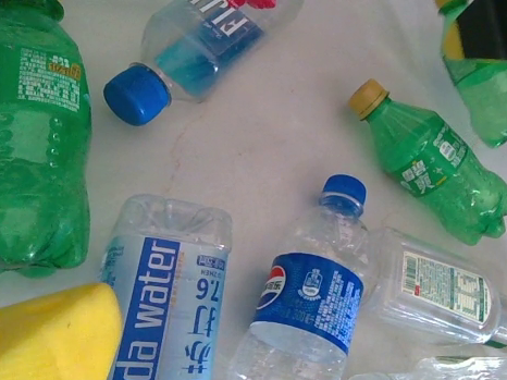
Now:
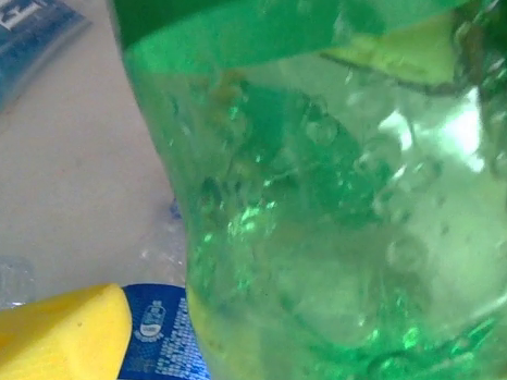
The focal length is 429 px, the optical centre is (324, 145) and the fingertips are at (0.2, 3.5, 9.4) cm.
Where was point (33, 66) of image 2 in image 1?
[235, 67]
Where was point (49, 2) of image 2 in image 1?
[253, 18]
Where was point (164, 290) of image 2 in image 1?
[321, 261]
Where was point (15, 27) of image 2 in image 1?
[232, 35]
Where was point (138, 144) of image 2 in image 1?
[293, 141]
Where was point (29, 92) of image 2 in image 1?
[222, 86]
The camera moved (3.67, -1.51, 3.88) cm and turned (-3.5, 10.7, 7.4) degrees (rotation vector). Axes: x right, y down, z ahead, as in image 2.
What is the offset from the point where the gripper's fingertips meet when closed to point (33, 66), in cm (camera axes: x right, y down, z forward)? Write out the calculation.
Same point in image 1: (235, 67)
Lens distortion: small
With the camera's turn undone = (235, 67) rotated by (3.5, -10.7, -7.4) degrees = (133, 52)
Shift in x = 133 - 33 = 100 px
Pixels from centre = 133 - 324 = -191 px
Depth = (focal length * move right - pixels from centre * move ahead) / shift = (429 * 3.67 - (-191) * 3.88) / 100 = (1574.43 - (-741.08)) / 100 = 2315.51 / 100 = 23.2 cm
Right of the camera: about -16.0 cm
Down from the camera: about -4.3 cm
Offset = (right, down, depth) - fingertips = (-16.0, -4.3, 23.2) - (0.2, 3.5, 9.4) = (-16.2, -7.8, 13.8) cm
Would closing now pinch that exact spot? no
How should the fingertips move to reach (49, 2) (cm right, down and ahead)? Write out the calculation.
Same point in image 1: (253, 18)
Lens distortion: small
With the camera's turn undone = (253, 18) rotated by (3.5, -10.7, -7.4) degrees = (146, -2)
Shift in x = 146 - 49 = 97 px
Pixels from centre = 146 - 324 = -178 px
Depth = (focal length * move right - pixels from centre * move ahead) / shift = (429 * 3.67 - (-178) * 3.88) / 97 = (1574.43 - (-690.64)) / 97 = 2265.07 / 97 = 23.4 cm
Right of the camera: about -15.3 cm
Down from the camera: about -7.8 cm
Offset = (right, down, depth) - fingertips = (-15.3, -7.8, 23.4) - (0.2, 3.5, 9.4) = (-15.5, -11.3, 14.0) cm
Would closing now pinch that exact spot? no
